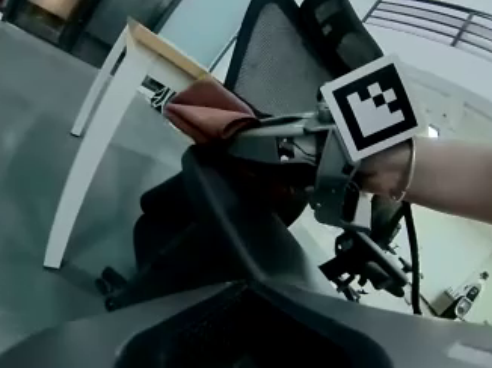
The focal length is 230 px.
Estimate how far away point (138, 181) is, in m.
1.233
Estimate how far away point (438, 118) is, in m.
2.974
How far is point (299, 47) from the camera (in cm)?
48.2
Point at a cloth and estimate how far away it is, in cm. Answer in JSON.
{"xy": [206, 110], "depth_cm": 24.7}
